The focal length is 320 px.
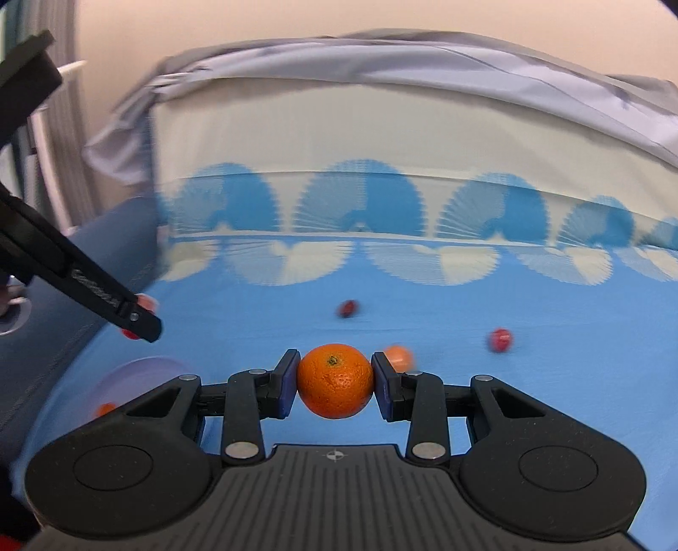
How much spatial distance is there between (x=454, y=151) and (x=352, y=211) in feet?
0.798

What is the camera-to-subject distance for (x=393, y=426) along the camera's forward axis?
304 millimetres

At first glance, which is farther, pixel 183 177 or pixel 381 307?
pixel 183 177

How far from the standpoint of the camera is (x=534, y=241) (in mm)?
602

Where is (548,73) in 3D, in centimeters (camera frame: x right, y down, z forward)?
(45.7, -45.7, 45.4)

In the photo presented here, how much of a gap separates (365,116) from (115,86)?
2.772ft

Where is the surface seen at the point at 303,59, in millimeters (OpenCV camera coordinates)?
(-67, -439, 503)

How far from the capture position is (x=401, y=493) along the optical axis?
45mm

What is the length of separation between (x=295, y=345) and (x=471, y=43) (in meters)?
0.710

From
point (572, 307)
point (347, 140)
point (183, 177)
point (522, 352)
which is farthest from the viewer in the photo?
point (183, 177)

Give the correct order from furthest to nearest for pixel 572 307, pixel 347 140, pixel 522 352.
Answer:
pixel 347 140 → pixel 572 307 → pixel 522 352

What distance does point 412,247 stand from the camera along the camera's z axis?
621mm

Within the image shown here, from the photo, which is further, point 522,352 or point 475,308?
point 475,308

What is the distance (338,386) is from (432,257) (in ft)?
1.691

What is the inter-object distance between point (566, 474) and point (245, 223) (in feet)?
2.263

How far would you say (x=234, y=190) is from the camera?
635mm

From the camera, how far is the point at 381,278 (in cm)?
54.9

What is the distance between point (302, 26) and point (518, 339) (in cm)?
79.7

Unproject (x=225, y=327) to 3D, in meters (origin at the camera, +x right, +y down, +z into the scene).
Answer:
(-0.174, 0.068, 0.469)

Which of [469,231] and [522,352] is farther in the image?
[469,231]

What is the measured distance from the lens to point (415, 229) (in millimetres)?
633

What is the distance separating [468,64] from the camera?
481mm

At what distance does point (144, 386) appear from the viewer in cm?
35.0
